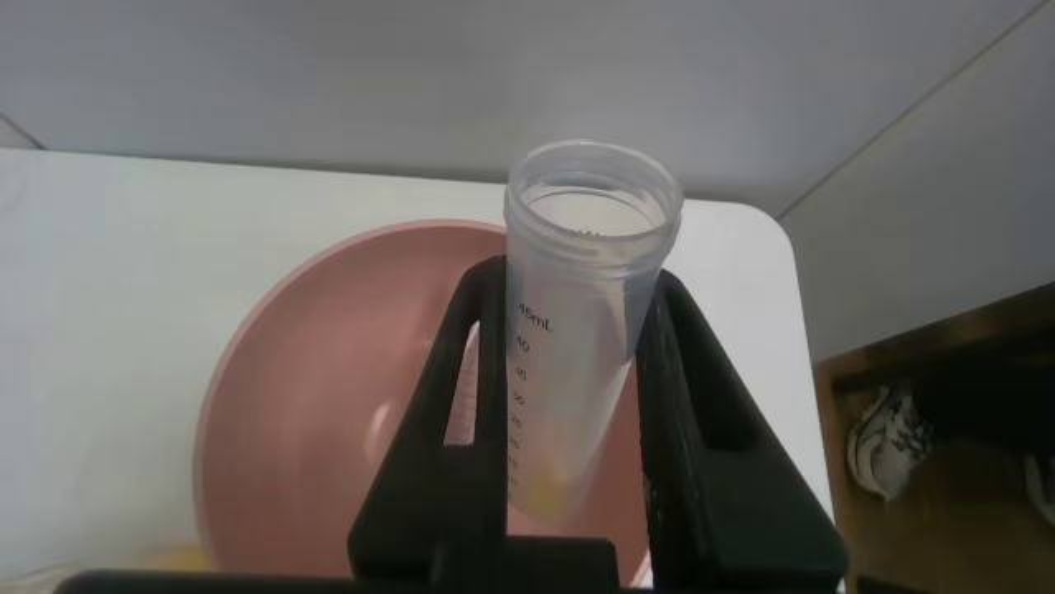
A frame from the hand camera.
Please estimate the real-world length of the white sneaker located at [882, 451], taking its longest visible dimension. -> 17.2 cm
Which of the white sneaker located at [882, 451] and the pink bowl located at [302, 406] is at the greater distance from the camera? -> The white sneaker
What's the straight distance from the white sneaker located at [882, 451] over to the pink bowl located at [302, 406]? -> 107.8 cm
